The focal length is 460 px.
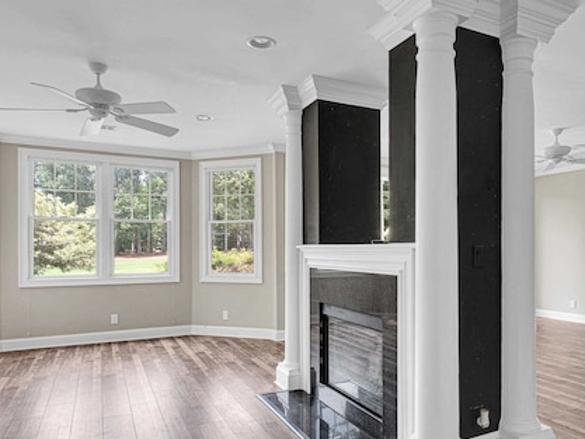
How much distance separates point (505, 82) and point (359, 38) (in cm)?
104

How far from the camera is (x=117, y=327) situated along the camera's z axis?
6.76m

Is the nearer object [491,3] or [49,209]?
[491,3]

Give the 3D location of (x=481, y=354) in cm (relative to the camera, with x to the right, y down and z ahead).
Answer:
(115, 82, 267)

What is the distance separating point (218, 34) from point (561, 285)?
7.51 m

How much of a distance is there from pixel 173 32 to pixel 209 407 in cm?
288

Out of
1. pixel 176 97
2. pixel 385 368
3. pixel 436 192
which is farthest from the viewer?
pixel 176 97

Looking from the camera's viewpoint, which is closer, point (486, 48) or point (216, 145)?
point (486, 48)

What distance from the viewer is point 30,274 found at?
6386mm

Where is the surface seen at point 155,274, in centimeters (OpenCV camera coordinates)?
(-203, 84, 703)

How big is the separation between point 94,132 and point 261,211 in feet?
9.28

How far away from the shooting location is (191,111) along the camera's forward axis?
5154mm

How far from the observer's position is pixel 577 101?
4.60 m

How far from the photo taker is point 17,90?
456cm

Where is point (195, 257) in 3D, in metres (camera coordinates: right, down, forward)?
(-1.46, 0.60, 7.18)

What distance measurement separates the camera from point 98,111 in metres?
3.96

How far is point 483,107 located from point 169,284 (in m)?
5.48

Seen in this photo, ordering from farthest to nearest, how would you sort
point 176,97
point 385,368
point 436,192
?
point 176,97, point 385,368, point 436,192

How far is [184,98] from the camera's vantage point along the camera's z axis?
473 cm

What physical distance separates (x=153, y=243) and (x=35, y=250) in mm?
1486

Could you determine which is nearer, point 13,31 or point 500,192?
point 500,192

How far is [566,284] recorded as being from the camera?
786cm

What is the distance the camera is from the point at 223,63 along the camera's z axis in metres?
3.82
